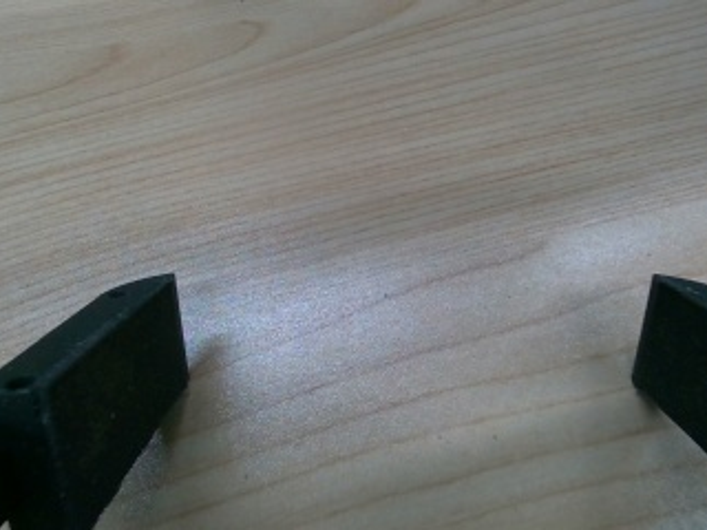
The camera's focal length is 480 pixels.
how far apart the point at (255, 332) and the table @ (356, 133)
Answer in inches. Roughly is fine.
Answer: 3 inches
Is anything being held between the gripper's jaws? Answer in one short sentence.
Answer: No, there is nothing between the jaws.
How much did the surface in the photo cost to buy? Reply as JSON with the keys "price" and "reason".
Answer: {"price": null, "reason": "The photo can't show what the surface cost."}
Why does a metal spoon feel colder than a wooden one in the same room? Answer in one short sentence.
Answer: Metal conducts heat away from your hand faster than wood does.
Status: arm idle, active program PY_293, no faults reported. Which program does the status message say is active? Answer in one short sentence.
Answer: The active program is PY_293.
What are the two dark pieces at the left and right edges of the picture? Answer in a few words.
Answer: The gripper's fingers
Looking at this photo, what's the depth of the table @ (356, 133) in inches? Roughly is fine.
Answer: 6 inches
